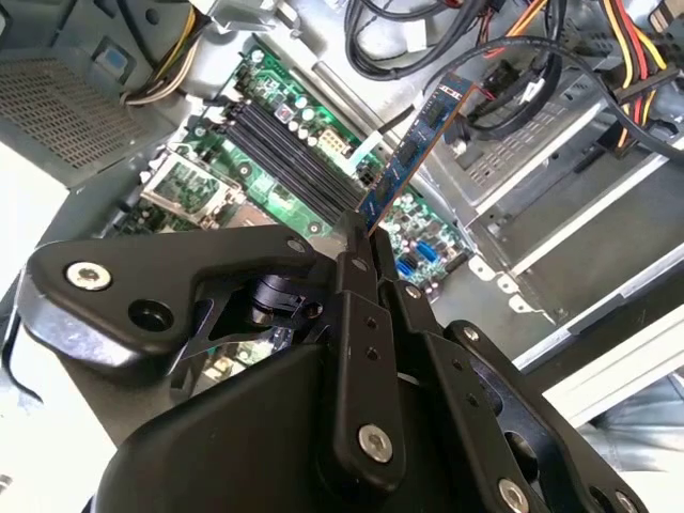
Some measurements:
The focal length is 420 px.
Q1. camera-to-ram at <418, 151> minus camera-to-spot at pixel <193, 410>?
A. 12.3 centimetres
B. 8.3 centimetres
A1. B. 8.3 centimetres

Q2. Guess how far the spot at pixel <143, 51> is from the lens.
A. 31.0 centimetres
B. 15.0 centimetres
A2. A. 31.0 centimetres

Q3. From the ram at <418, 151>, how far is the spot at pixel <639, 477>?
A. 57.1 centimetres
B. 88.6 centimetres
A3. B. 88.6 centimetres

